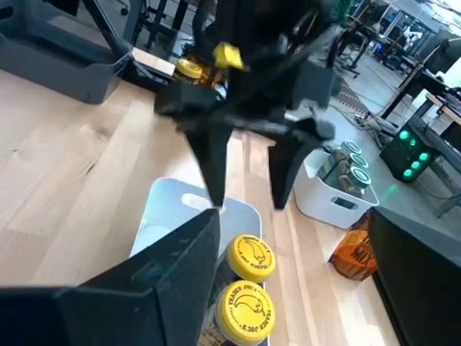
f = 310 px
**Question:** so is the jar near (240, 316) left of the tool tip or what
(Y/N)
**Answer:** Y.

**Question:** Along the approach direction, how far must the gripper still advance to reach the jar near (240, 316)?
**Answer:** About 0.092 m.

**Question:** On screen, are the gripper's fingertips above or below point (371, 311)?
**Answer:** Above.

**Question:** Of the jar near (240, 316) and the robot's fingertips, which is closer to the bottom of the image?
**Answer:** The jar near (240, 316).

